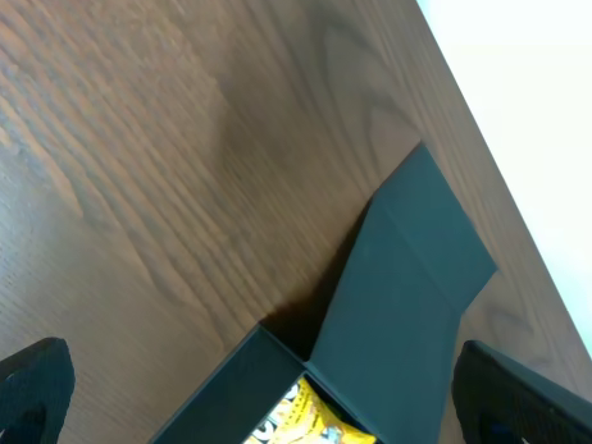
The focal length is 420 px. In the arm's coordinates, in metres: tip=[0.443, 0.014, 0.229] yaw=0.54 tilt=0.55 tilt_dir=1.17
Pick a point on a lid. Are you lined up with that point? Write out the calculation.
Lid: pixel (409, 291)
Going straight down, the gripper lands at: (115, 217)
Error right in the image ≈ 0.270 m
Error up in the image ≈ -0.085 m
Image right, in the arm's axes = (cos(yaw), sin(yaw)) = (cos(0.54), sin(0.54)) = (0.858, 0.514)
Image up, in the arm's axes = (-sin(yaw), cos(yaw)) = (-0.514, 0.858)
Move = error right × image right + error up × image up = 0.270 × (0.858, 0.514) + (-0.085) × (-0.514, 0.858) = (0.275, 0.066) m
New position = tip + move = (0.443, 0.014) + (0.275, 0.066) = (0.718, 0.080) m
Length of the move = √(0.275² + 0.066²) = 0.283 m
Lined up (within 0.02 m)? 0.283 ≥ 0.02, so no
